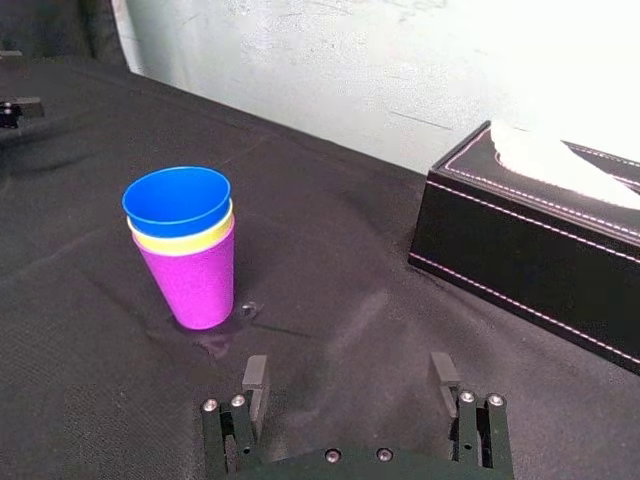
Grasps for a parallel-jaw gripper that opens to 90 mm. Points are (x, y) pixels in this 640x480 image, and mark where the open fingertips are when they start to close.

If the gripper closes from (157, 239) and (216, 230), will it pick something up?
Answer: No

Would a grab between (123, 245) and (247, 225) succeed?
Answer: Yes

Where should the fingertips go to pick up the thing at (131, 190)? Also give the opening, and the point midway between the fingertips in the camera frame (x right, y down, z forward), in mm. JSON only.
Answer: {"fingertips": [[116, 244], [250, 217]], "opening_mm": 84, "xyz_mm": [-89, -10, 254]}

